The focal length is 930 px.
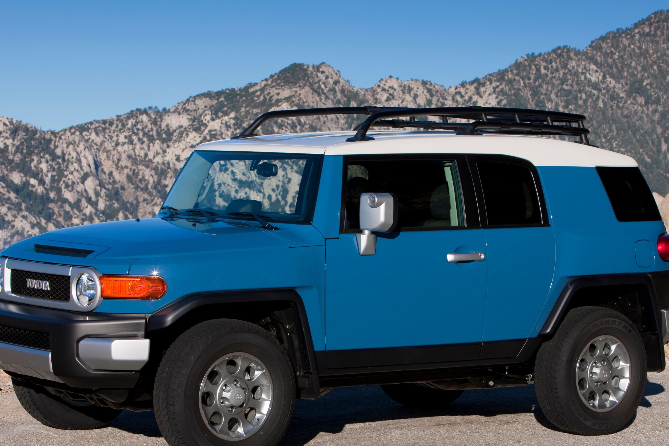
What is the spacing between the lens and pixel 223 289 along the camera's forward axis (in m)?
5.75

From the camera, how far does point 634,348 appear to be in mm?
7186

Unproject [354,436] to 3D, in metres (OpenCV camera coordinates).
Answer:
(0.15, 1.60, 6.95)

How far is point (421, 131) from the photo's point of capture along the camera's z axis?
8278 mm

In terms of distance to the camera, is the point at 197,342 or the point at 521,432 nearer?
the point at 197,342

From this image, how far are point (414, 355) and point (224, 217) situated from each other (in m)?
1.67

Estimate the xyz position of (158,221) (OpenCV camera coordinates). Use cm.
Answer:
(-126, -1, 664)

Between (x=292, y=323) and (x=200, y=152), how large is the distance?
6.37 feet

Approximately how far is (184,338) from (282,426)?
882 millimetres

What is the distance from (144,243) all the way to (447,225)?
2161 millimetres

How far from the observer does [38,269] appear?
588 centimetres

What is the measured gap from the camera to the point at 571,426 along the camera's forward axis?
6912mm

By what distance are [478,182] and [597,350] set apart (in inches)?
64.1

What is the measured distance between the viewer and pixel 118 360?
5481mm

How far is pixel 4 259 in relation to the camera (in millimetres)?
6249

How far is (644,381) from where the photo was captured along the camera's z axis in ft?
23.8

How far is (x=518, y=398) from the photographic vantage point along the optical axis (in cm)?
855

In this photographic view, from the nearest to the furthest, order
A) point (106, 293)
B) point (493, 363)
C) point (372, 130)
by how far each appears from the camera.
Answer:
1. point (106, 293)
2. point (493, 363)
3. point (372, 130)

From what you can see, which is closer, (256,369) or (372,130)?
(256,369)

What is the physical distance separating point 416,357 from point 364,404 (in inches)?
80.1

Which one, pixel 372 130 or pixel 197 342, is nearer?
pixel 197 342

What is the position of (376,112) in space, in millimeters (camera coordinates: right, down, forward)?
(307, -801, 6738)

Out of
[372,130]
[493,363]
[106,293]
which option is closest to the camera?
[106,293]
